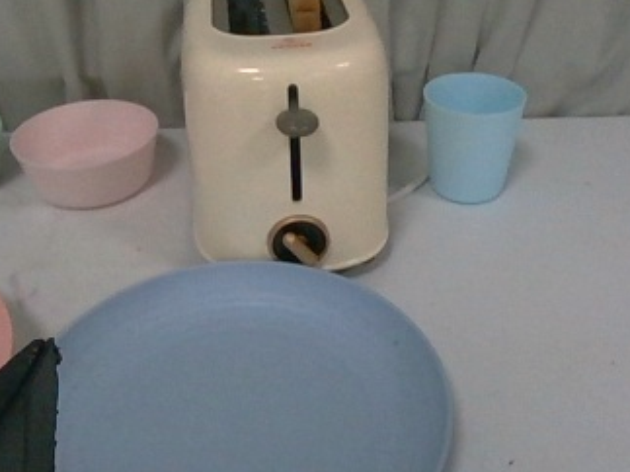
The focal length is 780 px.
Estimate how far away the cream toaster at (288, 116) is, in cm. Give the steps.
True size: about 12.5 cm
Edge pixels: (186, 116), (387, 116)
Size in pixels = 387 - 186 = 201 px
Depth = focal length * true size / size in pixels = 780 * 12.5 / 201 = 48.5 cm
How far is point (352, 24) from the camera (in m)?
0.49
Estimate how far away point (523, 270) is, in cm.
53.7
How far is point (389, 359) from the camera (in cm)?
45.0
